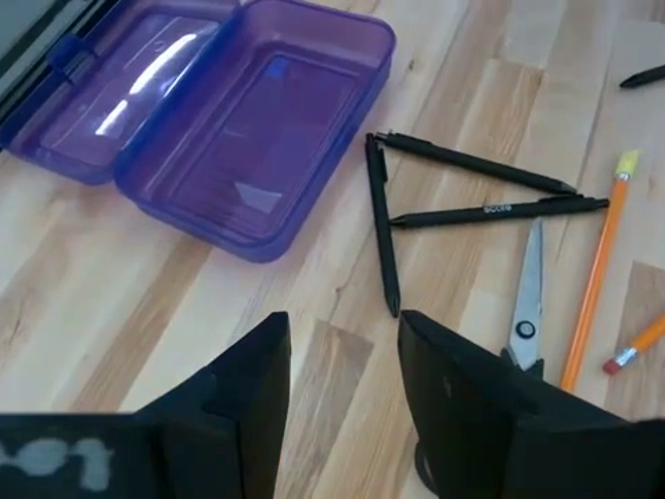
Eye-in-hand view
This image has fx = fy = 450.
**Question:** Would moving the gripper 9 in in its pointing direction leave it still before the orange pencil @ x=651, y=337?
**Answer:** No

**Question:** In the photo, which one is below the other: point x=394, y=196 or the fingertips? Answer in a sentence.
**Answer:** The fingertips appear below point x=394, y=196 in the photo.

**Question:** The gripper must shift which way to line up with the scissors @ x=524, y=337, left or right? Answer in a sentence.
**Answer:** Measured against the claw, the scissors @ x=524, y=337 lies right.

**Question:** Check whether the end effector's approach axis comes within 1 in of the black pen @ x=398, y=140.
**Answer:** No

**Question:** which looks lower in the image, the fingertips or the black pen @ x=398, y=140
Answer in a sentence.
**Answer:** In the image, the fingertips appear lower than the black pen @ x=398, y=140.

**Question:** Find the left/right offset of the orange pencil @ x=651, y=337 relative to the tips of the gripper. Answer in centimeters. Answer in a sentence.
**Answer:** The horizontal offset in the image from the tool tip to the orange pencil @ x=651, y=337 is 19.1 cm right.

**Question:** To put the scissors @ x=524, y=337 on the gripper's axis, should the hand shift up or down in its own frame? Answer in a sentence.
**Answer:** To aim directly at the scissors @ x=524, y=337, the end effector must shift, in its own frame, down.

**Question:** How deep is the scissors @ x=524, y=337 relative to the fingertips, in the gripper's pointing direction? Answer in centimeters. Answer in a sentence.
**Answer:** Along the gripper's pointing direction, the scissors @ x=524, y=337 lies ahead of the fingertips by 13.9 cm.

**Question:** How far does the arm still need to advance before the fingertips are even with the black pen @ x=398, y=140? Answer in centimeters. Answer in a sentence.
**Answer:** Moving straight along its axis, the tool tip reaches the level of the black pen @ x=398, y=140 after 25.0 cm.

